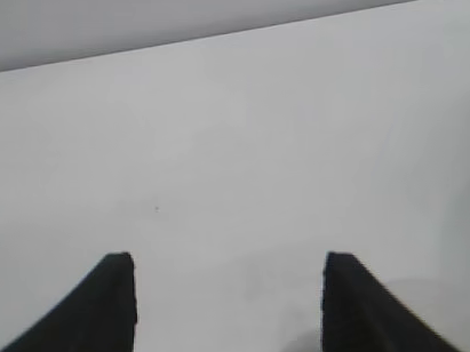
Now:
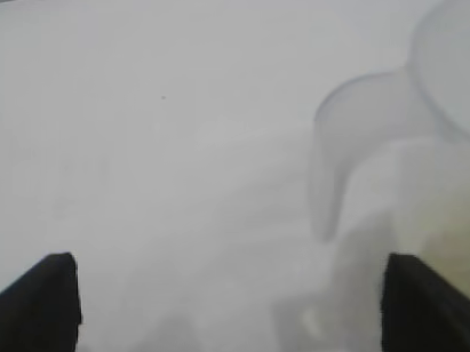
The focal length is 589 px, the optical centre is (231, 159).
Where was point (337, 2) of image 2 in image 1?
[281, 133]
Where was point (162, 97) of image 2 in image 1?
[146, 227]
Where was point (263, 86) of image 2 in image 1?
[223, 221]
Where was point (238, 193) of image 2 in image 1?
[205, 325]
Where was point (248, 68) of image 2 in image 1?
[211, 200]
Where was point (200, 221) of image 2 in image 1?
[179, 349]
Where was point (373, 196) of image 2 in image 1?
[297, 327]
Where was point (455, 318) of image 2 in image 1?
on the gripper
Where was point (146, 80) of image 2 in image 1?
[132, 207]
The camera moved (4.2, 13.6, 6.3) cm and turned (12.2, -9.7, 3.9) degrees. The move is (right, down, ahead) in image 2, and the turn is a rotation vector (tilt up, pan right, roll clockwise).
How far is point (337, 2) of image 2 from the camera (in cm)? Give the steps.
Same point in image 1: (281, 133)
Lens distortion: small
With the camera's turn undone = (281, 133) rotated by (-12.2, 9.7, -3.9) degrees = (388, 254)
Parallax in y = 254 - 2 = 252 px
Pixels from centre = 254 - 159 = 95 px
Depth = (focal length * move down - pixels from centre * move ahead) / parallax = (589 * 13.6 - 95 * 6.3) / 252 = (8010.4 - 598.5) / 252 = 7411.9 / 252 = 29.4 cm
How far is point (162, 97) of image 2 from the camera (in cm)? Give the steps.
Same point in image 1: (146, 227)
Lens distortion: small
With the camera's turn undone = (146, 227) rotated by (-12.2, 9.7, -3.9) degrees = (254, 361)
Parallax in y = 361 - 97 = 264 px
Pixels from centre = 361 - 159 = 202 px
Depth = (focal length * move down - pixels from centre * move ahead) / parallax = (589 * 13.6 - 202 * 6.3) / 264 = (8010.4 - 1272.6) / 264 = 6737.8 / 264 = 25.5 cm
